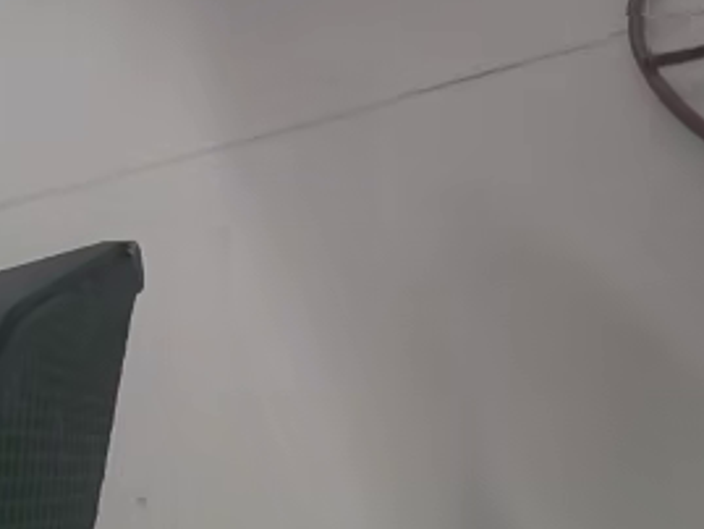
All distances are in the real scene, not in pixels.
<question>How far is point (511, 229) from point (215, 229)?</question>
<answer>6.6 centimeters</answer>
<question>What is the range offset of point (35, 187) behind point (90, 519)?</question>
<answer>16.7 centimeters</answer>
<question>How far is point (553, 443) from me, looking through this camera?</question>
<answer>17.2 centimeters</answer>
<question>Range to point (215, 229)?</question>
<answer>23.2 centimeters</answer>
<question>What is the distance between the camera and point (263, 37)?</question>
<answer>28.9 centimeters</answer>
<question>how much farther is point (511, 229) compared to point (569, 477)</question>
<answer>4.6 centimeters</answer>
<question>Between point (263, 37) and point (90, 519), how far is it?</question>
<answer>21.6 centimeters</answer>
